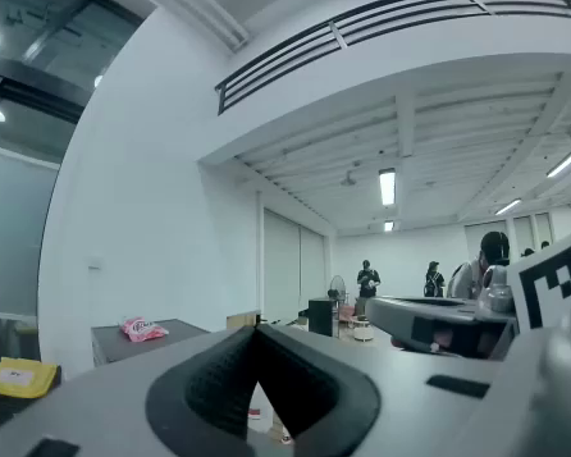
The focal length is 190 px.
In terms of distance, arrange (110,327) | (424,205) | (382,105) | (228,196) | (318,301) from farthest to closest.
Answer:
(424,205), (318,301), (228,196), (382,105), (110,327)

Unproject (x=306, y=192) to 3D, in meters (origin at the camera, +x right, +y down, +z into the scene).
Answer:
(0.377, -0.627, 3.397)

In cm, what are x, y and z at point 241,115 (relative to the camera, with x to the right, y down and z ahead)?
(-37.4, -103.5, 158.3)

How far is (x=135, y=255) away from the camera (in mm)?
1169

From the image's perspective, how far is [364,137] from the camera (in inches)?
77.53

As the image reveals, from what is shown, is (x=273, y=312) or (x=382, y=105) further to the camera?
(x=273, y=312)

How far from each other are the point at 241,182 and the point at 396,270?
5025 millimetres

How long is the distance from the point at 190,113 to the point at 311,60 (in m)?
1.364

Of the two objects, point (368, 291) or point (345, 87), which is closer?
point (345, 87)

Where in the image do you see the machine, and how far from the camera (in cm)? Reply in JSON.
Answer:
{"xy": [158, 339], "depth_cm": 75.0}

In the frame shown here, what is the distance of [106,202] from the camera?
1010mm

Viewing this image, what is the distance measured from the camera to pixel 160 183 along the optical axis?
142.4cm

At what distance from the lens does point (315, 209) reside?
14.019 feet

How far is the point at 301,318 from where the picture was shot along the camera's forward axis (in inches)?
150.72

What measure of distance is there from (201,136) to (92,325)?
6.591 ft

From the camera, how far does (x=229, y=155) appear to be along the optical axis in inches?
70.75

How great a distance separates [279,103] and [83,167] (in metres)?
1.550

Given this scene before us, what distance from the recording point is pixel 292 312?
11.898ft
